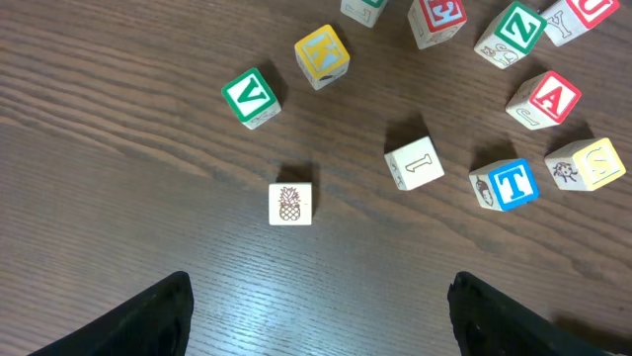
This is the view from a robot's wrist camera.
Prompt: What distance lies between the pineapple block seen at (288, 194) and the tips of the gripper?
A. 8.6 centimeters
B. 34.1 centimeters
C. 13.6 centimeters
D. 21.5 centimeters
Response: C.

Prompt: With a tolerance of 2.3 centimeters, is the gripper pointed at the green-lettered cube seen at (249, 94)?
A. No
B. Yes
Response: A.

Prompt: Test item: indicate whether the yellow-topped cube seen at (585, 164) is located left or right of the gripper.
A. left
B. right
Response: B.

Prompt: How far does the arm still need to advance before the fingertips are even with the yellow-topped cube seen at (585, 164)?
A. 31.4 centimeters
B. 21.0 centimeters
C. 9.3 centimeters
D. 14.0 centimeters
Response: D.

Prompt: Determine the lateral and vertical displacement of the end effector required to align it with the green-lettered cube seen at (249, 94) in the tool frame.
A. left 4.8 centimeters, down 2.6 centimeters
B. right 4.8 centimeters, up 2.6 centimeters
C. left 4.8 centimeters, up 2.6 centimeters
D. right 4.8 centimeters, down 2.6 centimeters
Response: C.

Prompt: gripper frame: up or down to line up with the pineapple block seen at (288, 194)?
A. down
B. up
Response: A.

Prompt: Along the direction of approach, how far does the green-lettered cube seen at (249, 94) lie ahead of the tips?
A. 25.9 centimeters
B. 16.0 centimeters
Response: B.

